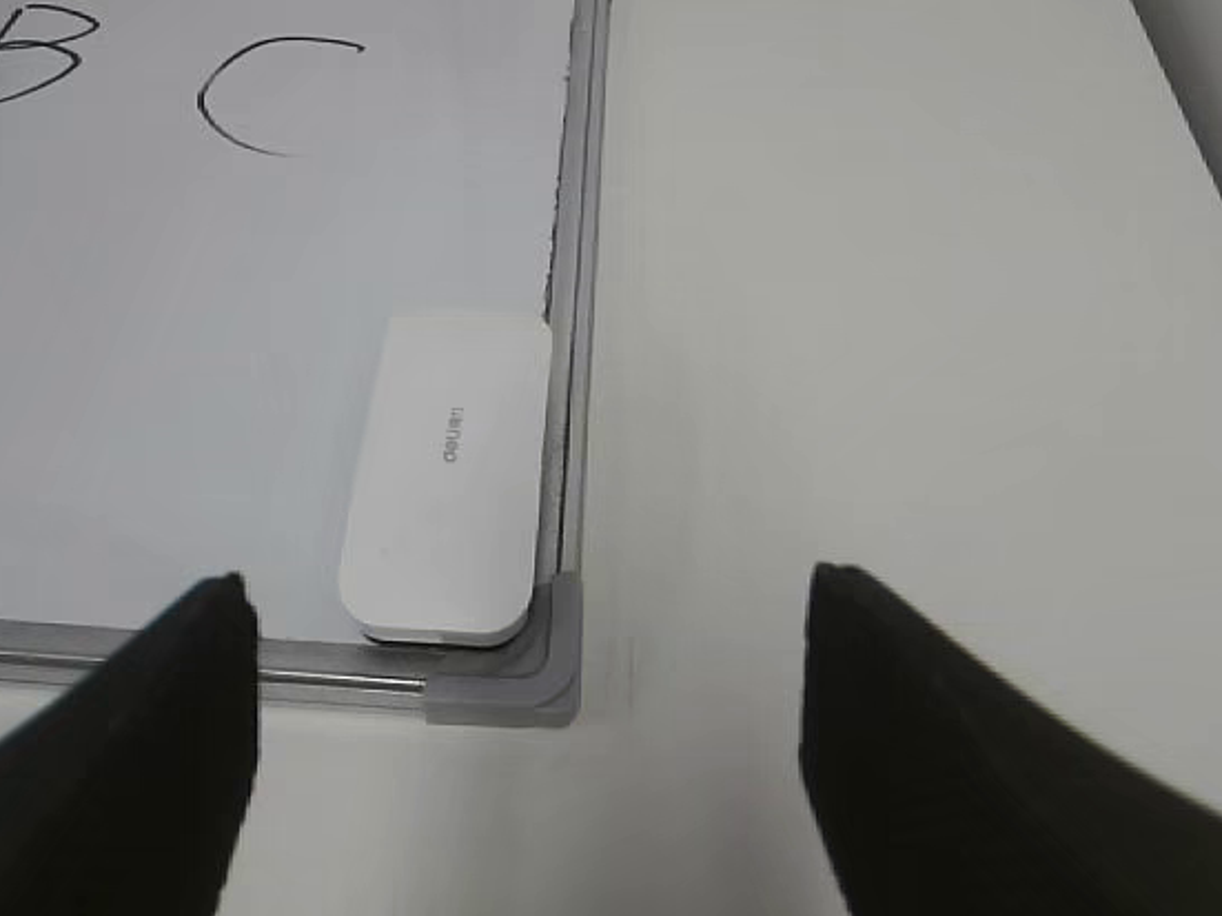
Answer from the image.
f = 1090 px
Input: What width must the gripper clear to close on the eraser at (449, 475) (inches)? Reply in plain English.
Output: I'd say 2.6 in.
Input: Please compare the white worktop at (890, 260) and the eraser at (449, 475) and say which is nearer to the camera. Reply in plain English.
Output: It's the eraser.
